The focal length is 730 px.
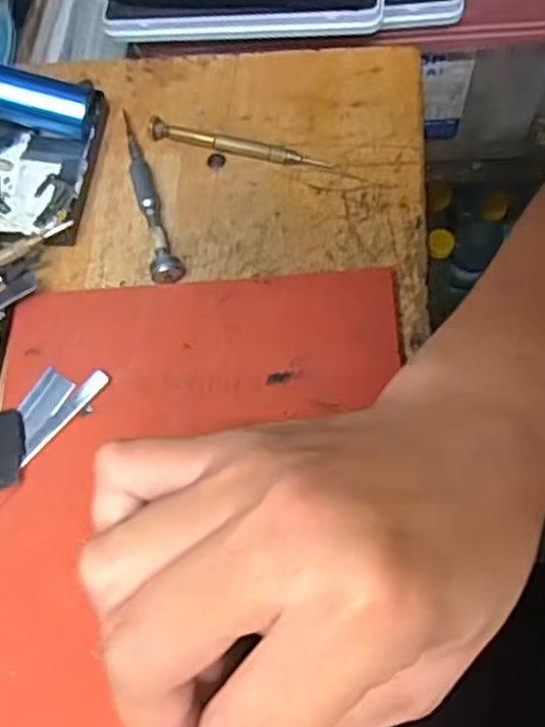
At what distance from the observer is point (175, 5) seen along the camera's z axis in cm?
45.7

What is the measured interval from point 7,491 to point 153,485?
0.172 m

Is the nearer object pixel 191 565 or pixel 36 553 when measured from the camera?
pixel 191 565

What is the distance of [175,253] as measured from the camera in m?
0.402

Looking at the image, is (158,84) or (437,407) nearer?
(437,407)

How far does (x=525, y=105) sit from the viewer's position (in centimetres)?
55.4

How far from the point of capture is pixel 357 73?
439 millimetres

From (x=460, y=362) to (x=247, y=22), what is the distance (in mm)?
315

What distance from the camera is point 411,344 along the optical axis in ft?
1.218

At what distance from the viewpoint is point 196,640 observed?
6.60 inches

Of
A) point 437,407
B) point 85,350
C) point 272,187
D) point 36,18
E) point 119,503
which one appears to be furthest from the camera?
point 36,18

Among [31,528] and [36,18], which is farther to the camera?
[36,18]

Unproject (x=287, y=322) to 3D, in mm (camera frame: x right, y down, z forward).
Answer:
(8, -21, 375)

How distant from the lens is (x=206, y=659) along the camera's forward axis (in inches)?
6.65

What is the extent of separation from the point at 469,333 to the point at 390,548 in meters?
0.106

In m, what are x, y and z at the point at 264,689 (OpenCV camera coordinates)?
(-0.002, 0.073, 0.162)

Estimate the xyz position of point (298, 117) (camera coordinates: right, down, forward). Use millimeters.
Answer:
(15, -144, 431)

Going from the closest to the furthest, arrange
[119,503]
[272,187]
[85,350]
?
[119,503], [85,350], [272,187]

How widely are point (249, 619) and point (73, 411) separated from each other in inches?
8.41

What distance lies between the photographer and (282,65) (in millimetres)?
445

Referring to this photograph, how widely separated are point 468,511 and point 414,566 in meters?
0.028

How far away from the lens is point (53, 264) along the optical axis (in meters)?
0.402

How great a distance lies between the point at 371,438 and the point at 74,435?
0.639 ft
